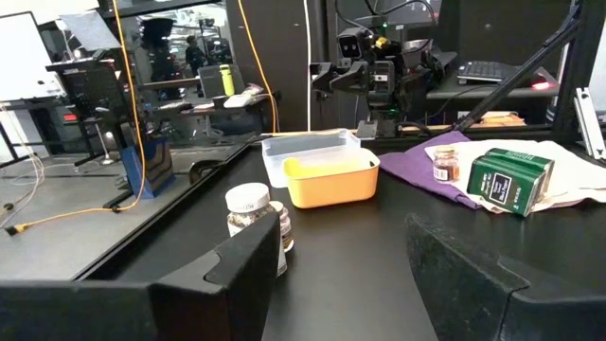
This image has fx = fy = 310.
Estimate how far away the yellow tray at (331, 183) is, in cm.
48.2
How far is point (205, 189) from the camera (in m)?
0.60
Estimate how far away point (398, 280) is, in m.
0.33
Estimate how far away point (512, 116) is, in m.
0.85
